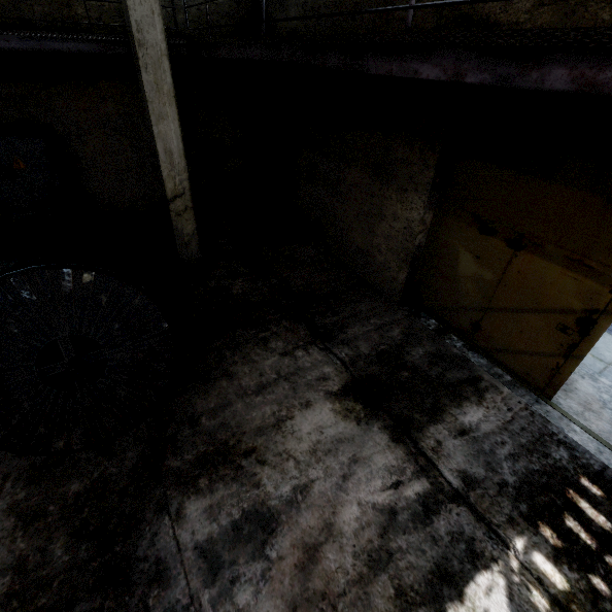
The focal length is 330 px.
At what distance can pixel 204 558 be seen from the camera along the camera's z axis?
127 inches

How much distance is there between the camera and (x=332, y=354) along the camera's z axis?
5.41 meters

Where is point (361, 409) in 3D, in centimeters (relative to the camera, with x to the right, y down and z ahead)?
(75, 142, 462)

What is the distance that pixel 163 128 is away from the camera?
218 inches

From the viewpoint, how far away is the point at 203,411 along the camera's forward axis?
4.46 m

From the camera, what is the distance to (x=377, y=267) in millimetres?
6768

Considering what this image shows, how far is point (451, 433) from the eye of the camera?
4.42 metres

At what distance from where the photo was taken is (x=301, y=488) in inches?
148

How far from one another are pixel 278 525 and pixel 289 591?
53 centimetres

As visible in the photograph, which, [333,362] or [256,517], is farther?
[333,362]

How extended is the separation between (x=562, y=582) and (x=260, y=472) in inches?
122

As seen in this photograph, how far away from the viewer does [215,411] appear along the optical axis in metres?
4.47

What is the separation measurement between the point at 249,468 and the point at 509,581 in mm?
2752

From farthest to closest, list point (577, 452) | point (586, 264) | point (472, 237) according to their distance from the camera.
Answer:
point (472, 237) → point (577, 452) → point (586, 264)

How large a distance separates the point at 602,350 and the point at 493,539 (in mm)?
4948

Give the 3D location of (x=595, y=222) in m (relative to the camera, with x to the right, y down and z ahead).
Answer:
(3.28, -0.96, 3.80)

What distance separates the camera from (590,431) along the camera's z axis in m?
4.53

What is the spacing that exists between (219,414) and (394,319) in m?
3.50

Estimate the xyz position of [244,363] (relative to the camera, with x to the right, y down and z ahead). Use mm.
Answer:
(-969, 882, 5172)

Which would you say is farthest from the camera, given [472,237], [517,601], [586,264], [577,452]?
[472,237]

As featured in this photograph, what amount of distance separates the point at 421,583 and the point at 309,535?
1.10m

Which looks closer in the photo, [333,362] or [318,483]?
[318,483]
